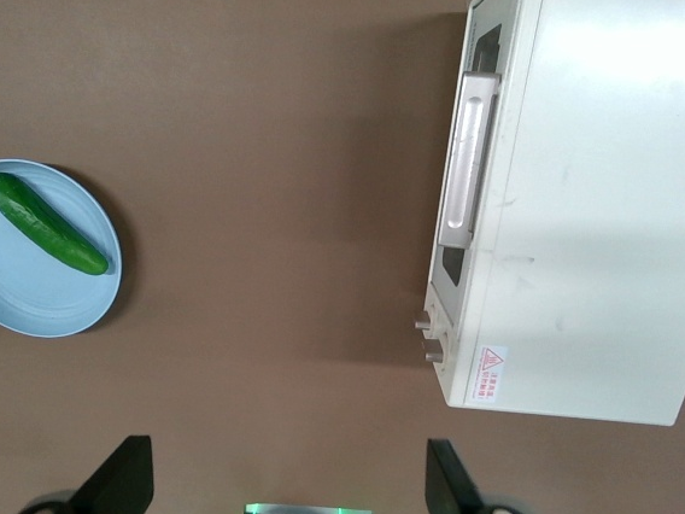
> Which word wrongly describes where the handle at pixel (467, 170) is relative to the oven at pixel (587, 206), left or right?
Right.
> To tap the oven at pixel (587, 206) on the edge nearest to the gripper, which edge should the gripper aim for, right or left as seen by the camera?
Left.
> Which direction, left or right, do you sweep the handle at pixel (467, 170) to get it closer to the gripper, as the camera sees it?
Left.
